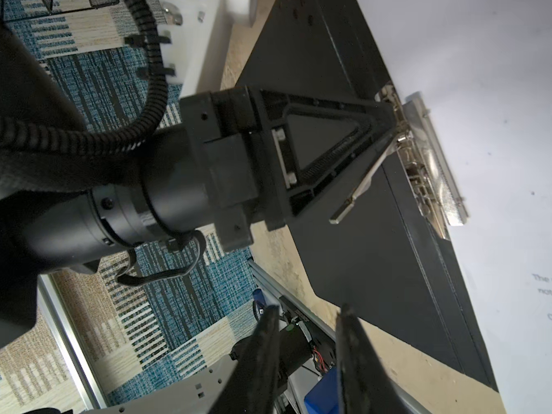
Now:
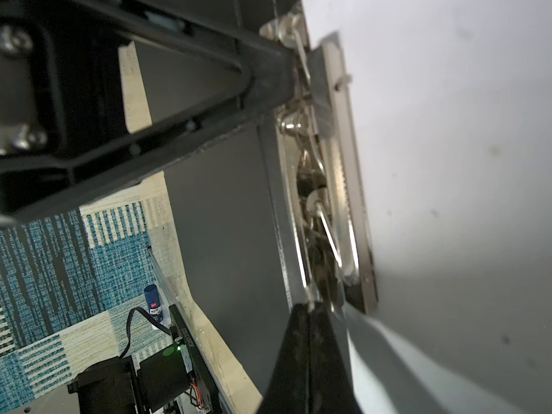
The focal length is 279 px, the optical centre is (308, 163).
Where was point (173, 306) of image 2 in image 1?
[282, 297]
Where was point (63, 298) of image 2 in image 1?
[194, 308]
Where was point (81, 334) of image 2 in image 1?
[211, 337]
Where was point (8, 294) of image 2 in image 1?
[158, 308]
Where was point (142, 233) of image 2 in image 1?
[242, 248]
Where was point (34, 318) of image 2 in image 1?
[177, 326]
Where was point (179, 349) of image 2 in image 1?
[297, 324]
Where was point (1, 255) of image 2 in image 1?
[149, 277]
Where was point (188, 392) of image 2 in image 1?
[312, 359]
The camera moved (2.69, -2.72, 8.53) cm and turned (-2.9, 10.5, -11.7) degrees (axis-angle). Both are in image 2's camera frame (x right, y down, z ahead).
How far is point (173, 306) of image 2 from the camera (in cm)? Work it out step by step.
In image 1: (282, 297)
Lens distortion: small, but non-square pixels can throw off triangulation
Depth ~ 47.8 cm
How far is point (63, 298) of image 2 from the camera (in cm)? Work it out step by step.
In image 1: (194, 308)
Lens distortion: small, but non-square pixels can throw off triangulation
Depth ~ 57.5 cm
